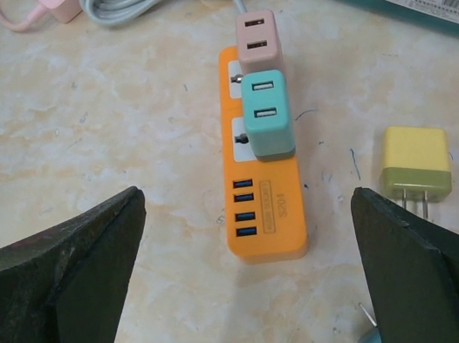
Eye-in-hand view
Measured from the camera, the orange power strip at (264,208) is 23.4 cm away.
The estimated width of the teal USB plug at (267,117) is 2.6 cm.
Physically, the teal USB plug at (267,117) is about 5.4 cm in length.
